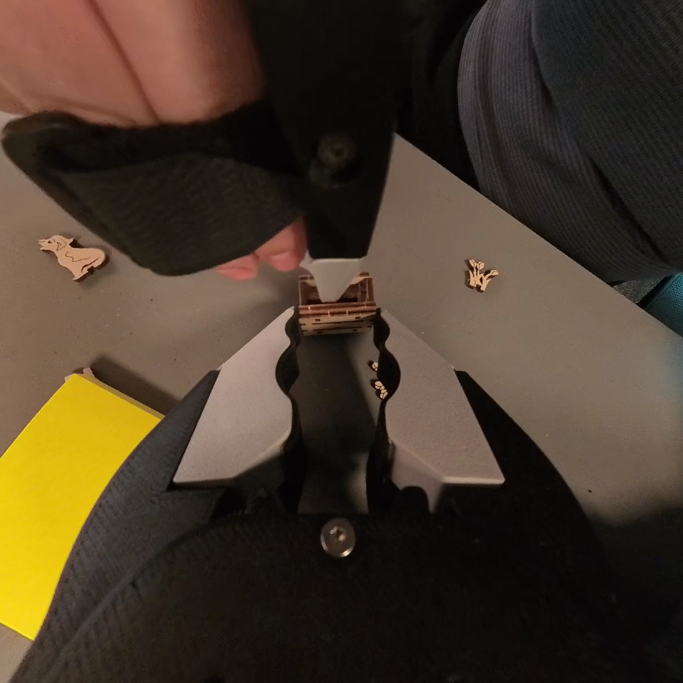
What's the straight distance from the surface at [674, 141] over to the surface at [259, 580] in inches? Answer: 10.5 in or so.
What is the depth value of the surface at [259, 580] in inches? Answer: Its depth is about 1.8 in.
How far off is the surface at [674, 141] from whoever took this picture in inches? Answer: 6.2 in from the camera.
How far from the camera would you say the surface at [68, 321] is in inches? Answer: The depth is 5.3 in.
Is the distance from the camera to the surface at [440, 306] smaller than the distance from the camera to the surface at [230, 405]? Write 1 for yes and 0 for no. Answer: 0
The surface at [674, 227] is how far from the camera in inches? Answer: The surface at [674, 227] sits about 7.3 in away.
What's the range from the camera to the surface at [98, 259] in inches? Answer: Close to 5.7 in.
